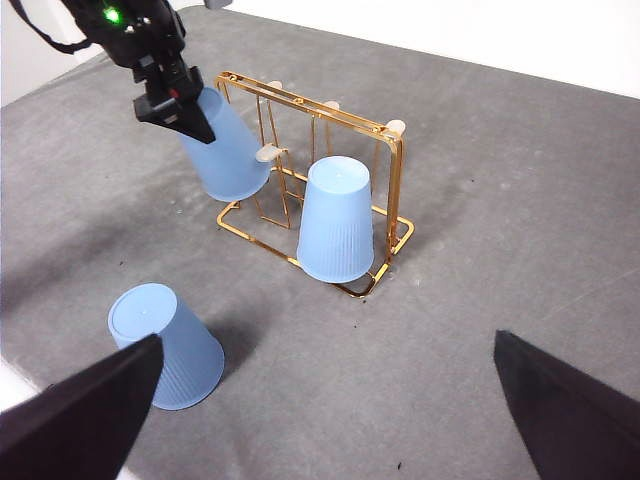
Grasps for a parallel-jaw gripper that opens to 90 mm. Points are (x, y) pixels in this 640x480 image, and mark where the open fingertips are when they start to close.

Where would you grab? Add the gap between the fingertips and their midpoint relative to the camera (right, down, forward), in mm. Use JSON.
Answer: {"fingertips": [[290, 132], [309, 117]], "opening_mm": 31, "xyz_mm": [-28, -116, 458]}

